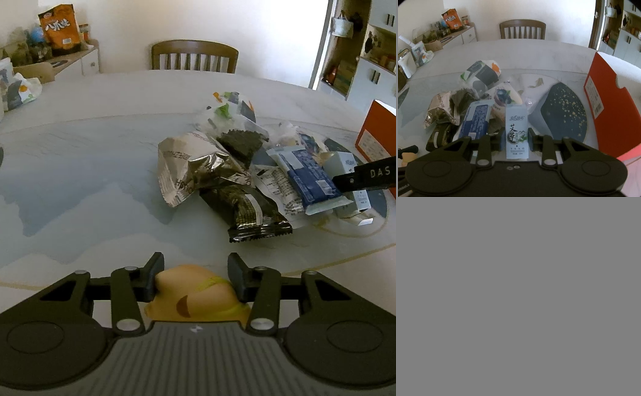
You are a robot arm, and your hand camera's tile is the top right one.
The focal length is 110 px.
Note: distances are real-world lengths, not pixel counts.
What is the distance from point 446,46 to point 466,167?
33.03 inches

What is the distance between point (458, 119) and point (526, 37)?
1.12m

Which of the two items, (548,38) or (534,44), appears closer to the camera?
(534,44)

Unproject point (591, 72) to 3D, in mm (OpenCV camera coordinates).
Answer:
(173, -72, 212)

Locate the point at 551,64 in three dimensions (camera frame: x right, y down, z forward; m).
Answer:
(0.111, -0.127, 0.338)

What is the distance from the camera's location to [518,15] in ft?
2.84

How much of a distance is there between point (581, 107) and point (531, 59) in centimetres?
22.7

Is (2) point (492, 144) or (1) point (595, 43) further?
(1) point (595, 43)

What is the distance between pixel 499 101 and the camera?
190mm

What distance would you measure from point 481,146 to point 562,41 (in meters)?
1.30

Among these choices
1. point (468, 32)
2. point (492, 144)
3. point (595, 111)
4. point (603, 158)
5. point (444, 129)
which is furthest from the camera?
point (468, 32)

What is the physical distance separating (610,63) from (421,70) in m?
0.74

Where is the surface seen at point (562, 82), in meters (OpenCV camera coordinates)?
(0.121, -0.057, 0.279)

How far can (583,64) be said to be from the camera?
0.35 m

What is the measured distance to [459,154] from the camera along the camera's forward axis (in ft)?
0.19

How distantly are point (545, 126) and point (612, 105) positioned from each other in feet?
0.42

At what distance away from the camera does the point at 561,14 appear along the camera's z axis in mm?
796

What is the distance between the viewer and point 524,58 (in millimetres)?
367

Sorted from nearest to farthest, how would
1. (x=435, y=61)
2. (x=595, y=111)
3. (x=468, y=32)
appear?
(x=595, y=111), (x=435, y=61), (x=468, y=32)

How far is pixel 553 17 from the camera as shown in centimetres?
84.0

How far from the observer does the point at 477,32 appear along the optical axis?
3.329ft

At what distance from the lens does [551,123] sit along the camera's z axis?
203mm

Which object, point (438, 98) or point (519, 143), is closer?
point (519, 143)
